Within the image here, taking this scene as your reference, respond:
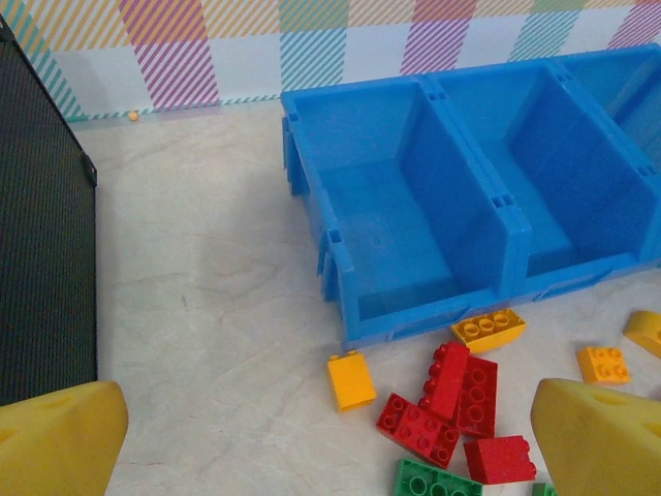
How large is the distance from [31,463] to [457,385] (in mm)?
326

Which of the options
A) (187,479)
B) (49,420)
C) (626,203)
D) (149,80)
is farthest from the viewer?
(149,80)

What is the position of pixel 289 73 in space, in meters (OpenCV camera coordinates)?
(-0.048, -0.239, 0.550)

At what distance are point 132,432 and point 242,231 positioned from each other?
0.214 meters

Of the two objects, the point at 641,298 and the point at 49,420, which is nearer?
the point at 49,420

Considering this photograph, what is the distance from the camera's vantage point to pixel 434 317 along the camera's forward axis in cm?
35.2

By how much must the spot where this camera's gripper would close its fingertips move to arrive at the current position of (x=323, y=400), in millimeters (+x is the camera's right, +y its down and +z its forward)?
(-2, 98, 264)

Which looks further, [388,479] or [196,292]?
[196,292]

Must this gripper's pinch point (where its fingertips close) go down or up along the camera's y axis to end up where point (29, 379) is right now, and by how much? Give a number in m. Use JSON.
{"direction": "down", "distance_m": 0.042}

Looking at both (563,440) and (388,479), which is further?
(388,479)

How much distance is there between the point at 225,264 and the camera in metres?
0.420

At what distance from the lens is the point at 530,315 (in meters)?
0.410

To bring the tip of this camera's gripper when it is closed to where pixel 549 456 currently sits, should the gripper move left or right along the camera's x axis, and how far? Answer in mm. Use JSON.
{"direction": "right", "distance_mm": 48}

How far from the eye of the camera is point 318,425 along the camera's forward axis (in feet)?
1.134

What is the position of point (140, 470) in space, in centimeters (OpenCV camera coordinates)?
(-14.7, 17.6, 32.0)

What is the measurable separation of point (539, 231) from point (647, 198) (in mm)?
111

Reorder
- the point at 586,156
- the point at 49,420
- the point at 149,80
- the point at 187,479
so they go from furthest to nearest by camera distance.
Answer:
the point at 149,80, the point at 586,156, the point at 187,479, the point at 49,420

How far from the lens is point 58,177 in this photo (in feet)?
1.123

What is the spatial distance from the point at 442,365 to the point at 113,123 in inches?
19.69

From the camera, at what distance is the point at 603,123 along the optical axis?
1.304ft

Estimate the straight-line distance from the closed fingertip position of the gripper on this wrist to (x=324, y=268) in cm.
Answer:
25.5

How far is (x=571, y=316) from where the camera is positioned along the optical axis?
0.412 meters

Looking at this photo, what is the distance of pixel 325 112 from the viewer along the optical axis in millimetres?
412

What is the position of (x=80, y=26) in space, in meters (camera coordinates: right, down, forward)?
(-0.268, -0.245, 0.440)

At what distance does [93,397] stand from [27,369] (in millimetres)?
208

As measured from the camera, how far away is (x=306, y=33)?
0.508 meters
